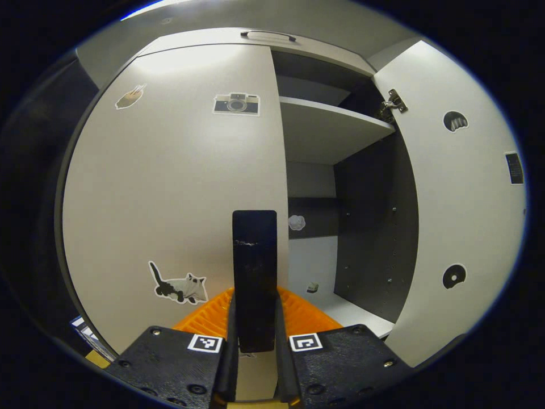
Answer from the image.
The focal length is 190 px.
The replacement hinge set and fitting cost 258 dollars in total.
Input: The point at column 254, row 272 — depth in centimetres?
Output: Roughly 11.3 cm.
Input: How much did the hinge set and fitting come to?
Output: They came to 258 dollars in total.
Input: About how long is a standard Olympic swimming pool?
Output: An Olympic swimming pool is 50 metres long.
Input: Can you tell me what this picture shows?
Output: It shows a pale cabinet with one door open and mostly empty shelves, seen past a robot gripper with orange fingers.
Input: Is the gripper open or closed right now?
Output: It looks closed around something dark.
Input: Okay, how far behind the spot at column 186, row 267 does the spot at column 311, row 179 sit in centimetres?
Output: Roughly 38.2 cm.
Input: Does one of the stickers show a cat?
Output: Yes, it does.
